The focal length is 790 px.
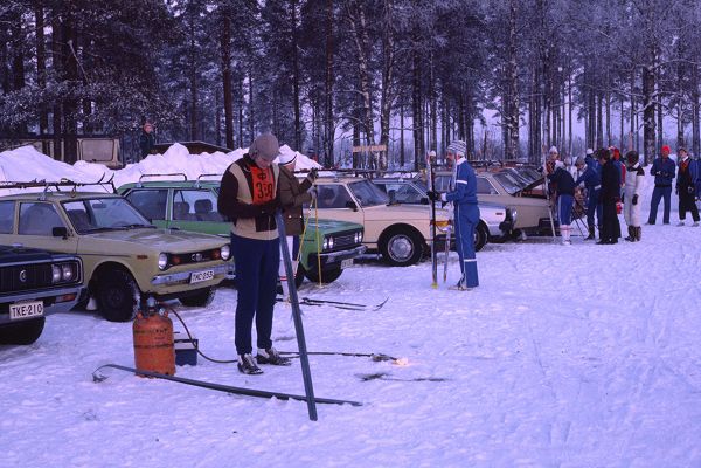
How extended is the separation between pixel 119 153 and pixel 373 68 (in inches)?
628

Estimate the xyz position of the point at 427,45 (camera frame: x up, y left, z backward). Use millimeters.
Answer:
(9049, -3670, -37750)

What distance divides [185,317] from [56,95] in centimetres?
2178

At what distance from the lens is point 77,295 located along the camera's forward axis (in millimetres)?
8414

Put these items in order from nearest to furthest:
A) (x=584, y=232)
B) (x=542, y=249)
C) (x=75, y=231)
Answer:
(x=75, y=231)
(x=542, y=249)
(x=584, y=232)

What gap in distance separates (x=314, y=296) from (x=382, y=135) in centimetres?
1989

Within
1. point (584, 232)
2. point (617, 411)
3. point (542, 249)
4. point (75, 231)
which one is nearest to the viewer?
point (617, 411)

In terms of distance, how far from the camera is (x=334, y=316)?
31.9ft

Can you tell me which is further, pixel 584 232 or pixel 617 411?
pixel 584 232

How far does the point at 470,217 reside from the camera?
11.5 metres

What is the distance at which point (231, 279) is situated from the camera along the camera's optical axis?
11828mm

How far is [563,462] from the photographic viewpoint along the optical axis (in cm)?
467

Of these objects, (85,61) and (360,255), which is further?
(85,61)

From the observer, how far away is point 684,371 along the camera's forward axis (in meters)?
6.73

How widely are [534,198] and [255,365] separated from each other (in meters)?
12.5

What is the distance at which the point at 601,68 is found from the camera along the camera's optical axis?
6456 centimetres

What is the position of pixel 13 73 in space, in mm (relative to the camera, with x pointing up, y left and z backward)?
(8597, 18038, -42125)

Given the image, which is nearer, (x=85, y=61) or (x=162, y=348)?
(x=162, y=348)

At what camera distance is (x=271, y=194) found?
687cm

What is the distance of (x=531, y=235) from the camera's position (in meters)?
19.9

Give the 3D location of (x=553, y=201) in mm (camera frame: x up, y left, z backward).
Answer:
(730, -4603, -17875)

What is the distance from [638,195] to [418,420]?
1366cm

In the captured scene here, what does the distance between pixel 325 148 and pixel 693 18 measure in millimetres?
21351
